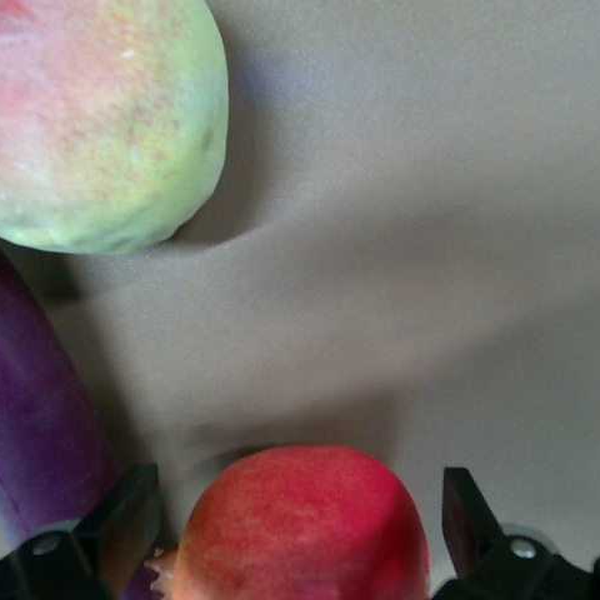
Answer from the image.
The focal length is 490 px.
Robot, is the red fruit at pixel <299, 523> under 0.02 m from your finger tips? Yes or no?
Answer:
no
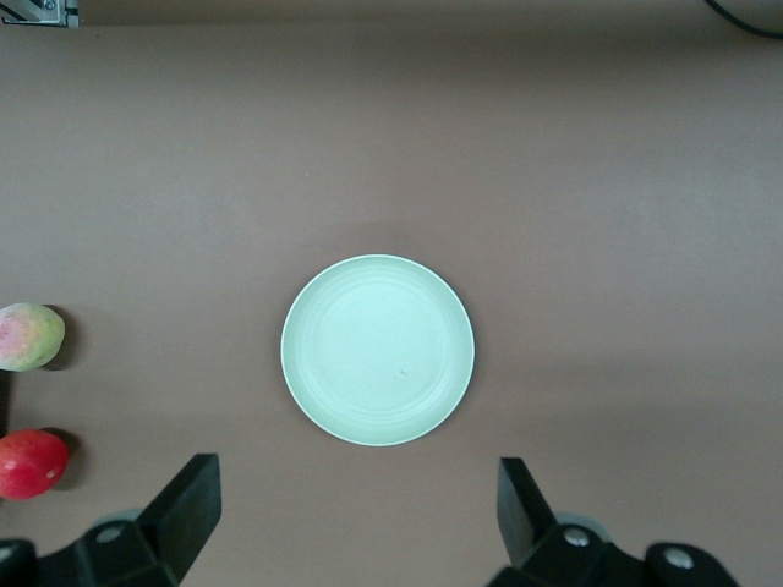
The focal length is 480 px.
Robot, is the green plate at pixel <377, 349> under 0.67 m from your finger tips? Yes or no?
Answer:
yes
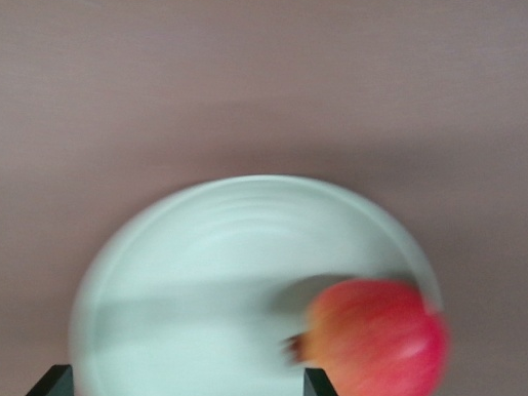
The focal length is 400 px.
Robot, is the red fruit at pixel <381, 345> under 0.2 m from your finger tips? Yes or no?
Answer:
yes
